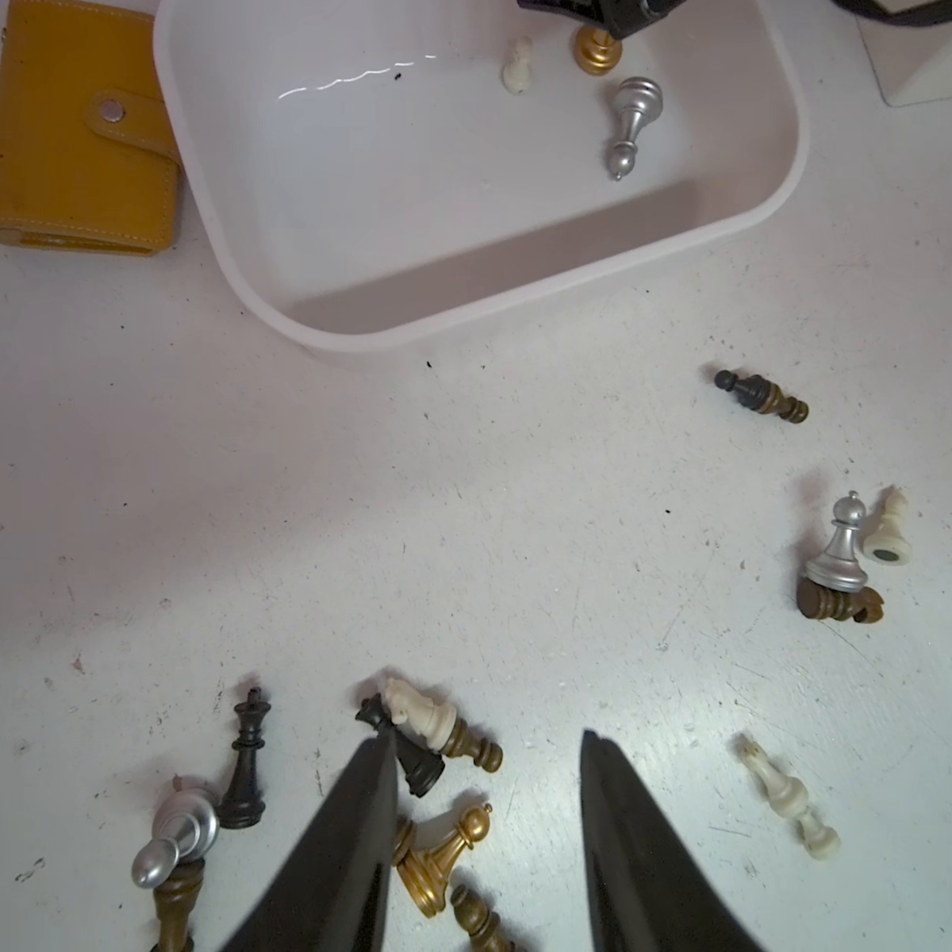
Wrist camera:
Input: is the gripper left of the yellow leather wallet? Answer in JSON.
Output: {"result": false}
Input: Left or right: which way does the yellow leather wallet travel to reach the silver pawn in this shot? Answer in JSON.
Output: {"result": "right"}
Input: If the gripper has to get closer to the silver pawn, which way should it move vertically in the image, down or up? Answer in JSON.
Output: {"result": "up"}
